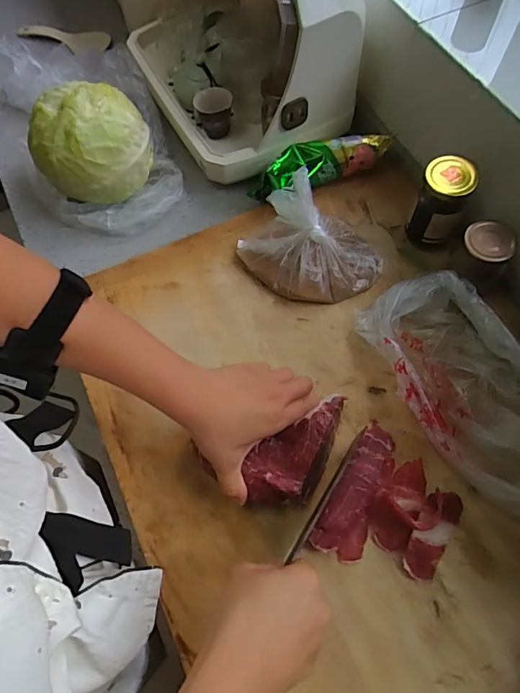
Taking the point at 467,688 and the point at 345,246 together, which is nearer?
the point at 467,688

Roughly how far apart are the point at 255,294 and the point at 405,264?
20.4 centimetres

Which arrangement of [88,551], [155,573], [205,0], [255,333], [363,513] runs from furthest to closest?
[205,0] → [255,333] → [363,513] → [155,573] → [88,551]

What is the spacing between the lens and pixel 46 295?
314 millimetres

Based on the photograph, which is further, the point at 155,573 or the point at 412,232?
the point at 412,232

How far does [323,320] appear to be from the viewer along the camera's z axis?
22.37 inches

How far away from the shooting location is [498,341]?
47.0 centimetres

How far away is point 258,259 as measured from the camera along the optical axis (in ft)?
1.908

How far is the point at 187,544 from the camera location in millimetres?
466

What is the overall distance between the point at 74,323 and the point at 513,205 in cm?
50.1

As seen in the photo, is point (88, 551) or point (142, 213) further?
point (142, 213)

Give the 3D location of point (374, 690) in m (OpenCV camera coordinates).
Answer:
(0.104, 0.311, 0.409)

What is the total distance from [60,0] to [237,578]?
113.3cm

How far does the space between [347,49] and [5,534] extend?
61.1 centimetres

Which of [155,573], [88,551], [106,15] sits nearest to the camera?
[88,551]

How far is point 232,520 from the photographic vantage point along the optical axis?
476mm

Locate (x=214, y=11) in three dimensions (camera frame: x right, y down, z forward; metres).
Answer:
(-0.075, -0.546, 0.737)

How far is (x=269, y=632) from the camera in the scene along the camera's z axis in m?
0.300

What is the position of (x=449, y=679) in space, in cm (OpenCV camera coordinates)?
(17.2, 30.4, 41.2)

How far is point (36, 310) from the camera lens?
309 mm

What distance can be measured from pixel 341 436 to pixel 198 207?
40.0 cm

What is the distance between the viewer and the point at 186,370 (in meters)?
0.384

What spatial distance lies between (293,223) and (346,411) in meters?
0.245
